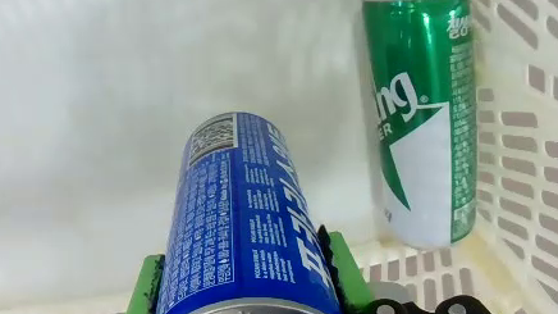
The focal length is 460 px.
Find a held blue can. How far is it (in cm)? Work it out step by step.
Location: (242, 210)
Edges: (163, 269), (329, 269)
Apparent size = 329 − 163 = 166 px
True size ≈ 4.6 cm
Distance = focal length × true size / apparent size = 460 × 4.6 / 166 = 12.7 cm
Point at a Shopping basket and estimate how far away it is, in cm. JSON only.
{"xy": [64, 31], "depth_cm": 22.7}
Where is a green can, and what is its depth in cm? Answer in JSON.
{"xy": [424, 113], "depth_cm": 19.7}
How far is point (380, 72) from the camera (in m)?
0.206
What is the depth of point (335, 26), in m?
0.227
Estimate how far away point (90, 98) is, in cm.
24.2
